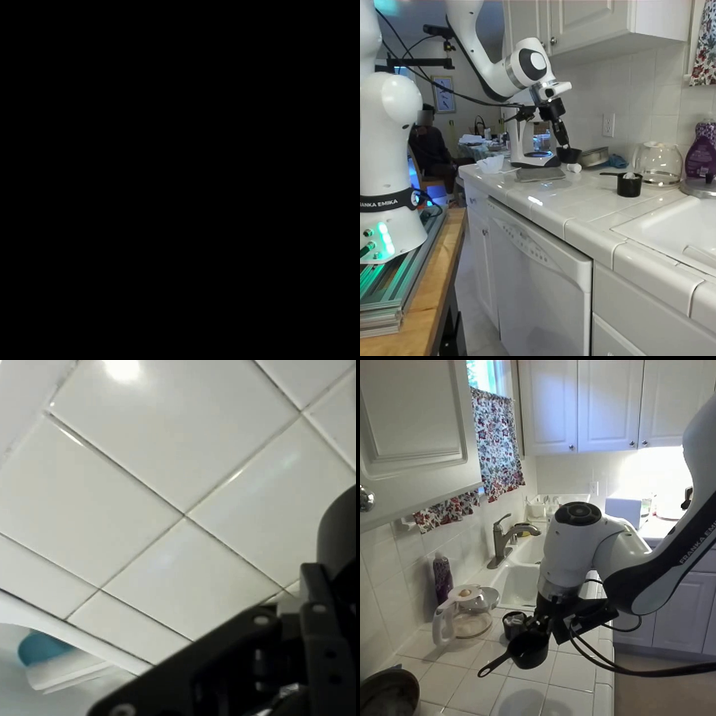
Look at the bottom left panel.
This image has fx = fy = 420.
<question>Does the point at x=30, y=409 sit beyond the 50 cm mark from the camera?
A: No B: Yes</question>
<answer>A</answer>
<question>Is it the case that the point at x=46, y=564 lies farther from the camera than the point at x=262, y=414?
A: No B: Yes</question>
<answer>B</answer>
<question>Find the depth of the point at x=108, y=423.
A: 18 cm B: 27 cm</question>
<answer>B</answer>
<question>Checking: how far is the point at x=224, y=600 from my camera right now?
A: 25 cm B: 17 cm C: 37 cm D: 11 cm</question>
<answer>C</answer>
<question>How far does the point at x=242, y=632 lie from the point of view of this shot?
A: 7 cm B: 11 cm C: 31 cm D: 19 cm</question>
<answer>B</answer>
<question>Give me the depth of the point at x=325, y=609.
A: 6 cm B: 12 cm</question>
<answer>B</answer>
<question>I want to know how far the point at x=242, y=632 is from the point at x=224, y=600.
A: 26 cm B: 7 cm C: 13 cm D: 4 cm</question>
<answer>A</answer>
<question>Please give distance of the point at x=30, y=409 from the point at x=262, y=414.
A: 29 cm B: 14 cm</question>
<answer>B</answer>
